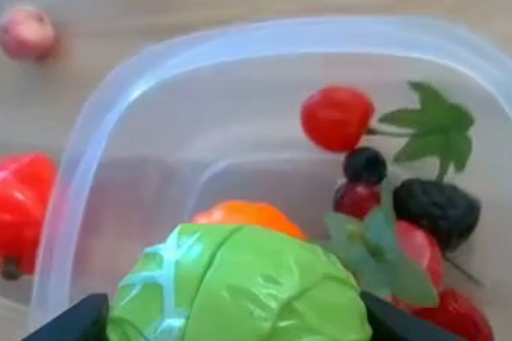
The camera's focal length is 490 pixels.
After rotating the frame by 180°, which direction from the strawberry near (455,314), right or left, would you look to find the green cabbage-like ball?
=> Right
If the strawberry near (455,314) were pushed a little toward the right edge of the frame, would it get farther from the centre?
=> Yes
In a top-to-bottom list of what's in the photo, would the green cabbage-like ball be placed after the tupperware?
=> Yes
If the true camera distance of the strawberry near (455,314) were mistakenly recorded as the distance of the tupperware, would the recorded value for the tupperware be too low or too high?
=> Too low
